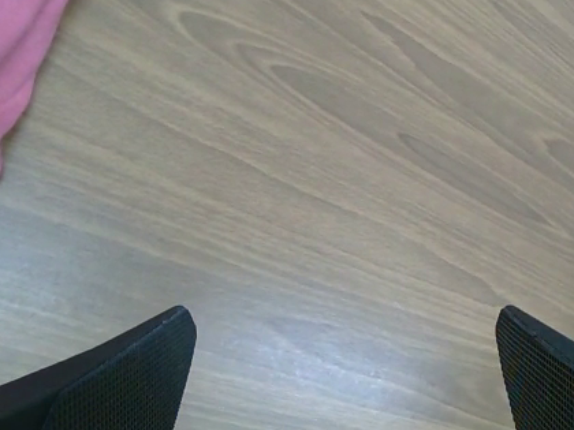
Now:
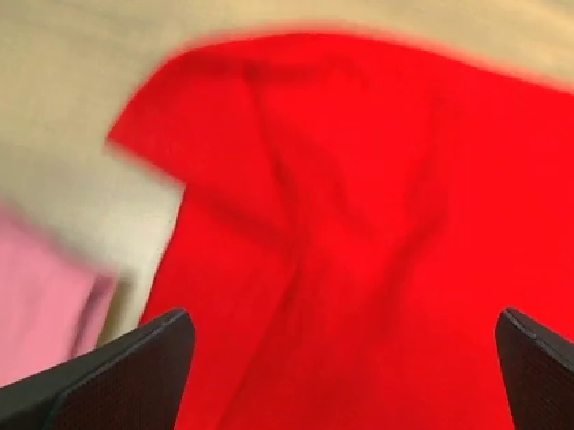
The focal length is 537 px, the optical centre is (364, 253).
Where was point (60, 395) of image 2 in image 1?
on the gripper
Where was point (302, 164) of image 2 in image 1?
out of view
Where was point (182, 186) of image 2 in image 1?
out of view
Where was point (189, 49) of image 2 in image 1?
out of view
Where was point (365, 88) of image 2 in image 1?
out of view
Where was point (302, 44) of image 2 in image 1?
out of view
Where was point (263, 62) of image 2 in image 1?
out of view
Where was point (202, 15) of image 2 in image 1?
out of view
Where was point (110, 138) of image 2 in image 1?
out of view
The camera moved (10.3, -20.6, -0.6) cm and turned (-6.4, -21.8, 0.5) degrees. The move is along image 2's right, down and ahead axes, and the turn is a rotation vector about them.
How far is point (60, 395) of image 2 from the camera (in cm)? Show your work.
Same point in image 1: it moves with the camera, so can't triangulate
Depth by eye ≈ 8.7 cm
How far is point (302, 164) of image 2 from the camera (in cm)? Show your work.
Same point in image 1: out of view, so can't triangulate
Depth by eye ≈ 31.2 cm
